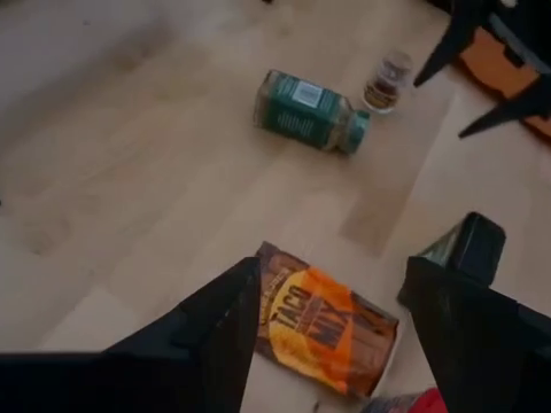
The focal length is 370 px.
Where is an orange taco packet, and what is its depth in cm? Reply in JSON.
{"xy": [327, 334], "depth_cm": 26.4}
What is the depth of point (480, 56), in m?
0.52
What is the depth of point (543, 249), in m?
0.38
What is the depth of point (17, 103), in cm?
31.8
